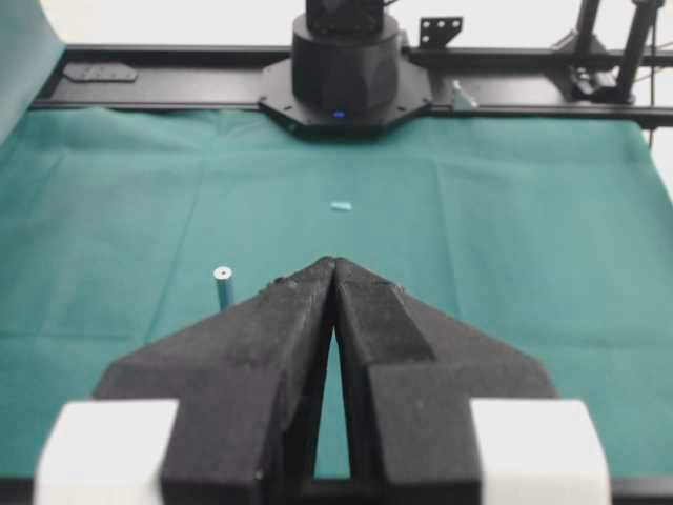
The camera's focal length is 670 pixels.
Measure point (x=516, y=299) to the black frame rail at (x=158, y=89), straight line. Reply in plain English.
Taking depth into account, point (x=516, y=299) and the black frame rail at (x=158, y=89) are 50.7 cm apart.
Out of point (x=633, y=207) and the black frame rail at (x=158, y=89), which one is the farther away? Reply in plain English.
Of the two, point (x=633, y=207) and the black frame rail at (x=158, y=89), the farther is the black frame rail at (x=158, y=89).
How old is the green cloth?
I can't tell the cloth's age from this photo.
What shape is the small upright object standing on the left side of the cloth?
It is a thin cylinder.
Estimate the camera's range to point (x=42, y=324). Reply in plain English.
Point (x=42, y=324) sits 50.3 cm from the camera.
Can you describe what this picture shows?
A dark gripper with white patches on its fingers reaches over a table covered in a creased green cloth, with a couple of small objects on it and a black round machine base mounted on a dark frame at the back.
